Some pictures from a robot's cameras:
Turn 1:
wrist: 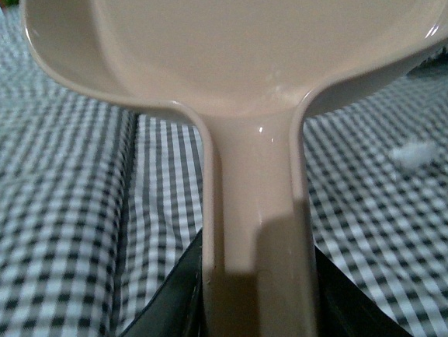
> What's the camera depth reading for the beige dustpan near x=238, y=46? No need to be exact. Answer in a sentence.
From the lens, the beige dustpan near x=238, y=46 is about 17 cm away.
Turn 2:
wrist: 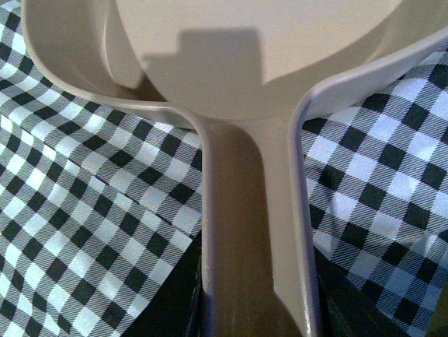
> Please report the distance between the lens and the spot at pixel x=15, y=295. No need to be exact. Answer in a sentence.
The range from the camera to the spot at pixel x=15, y=295 is 17 cm.
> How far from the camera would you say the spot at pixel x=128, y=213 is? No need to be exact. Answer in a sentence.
The z-distance from the camera to the spot at pixel x=128, y=213 is 16 cm.
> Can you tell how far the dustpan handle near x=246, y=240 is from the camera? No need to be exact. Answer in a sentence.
In camera coordinates, the dustpan handle near x=246, y=240 has a depth of 9 cm.
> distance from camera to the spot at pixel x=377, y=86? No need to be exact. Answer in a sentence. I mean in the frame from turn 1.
The photo places the spot at pixel x=377, y=86 at a depth of 10 cm.
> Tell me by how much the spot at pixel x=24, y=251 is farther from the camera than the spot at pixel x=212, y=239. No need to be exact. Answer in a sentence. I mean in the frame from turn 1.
The extra depth of the spot at pixel x=24, y=251 over the spot at pixel x=212, y=239 is 25 cm.
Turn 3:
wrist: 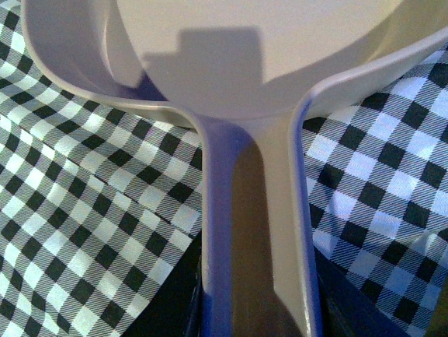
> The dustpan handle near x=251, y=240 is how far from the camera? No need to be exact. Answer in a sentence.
The camera's distance to the dustpan handle near x=251, y=240 comes out to 9 cm.
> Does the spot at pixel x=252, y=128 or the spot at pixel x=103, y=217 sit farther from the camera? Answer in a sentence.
Of the spot at pixel x=252, y=128 and the spot at pixel x=103, y=217, the one sitting further away is the spot at pixel x=103, y=217.
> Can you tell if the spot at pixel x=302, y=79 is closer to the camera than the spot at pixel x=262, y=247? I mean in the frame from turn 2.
no
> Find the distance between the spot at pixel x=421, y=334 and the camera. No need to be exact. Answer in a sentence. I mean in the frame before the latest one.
Looking through the camera, the spot at pixel x=421, y=334 is about 13 cm away.
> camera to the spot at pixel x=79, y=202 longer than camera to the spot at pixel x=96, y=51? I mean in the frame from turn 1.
yes
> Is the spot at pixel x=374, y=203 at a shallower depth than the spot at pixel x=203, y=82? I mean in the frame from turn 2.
yes
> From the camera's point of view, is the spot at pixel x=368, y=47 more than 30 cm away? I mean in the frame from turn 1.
no
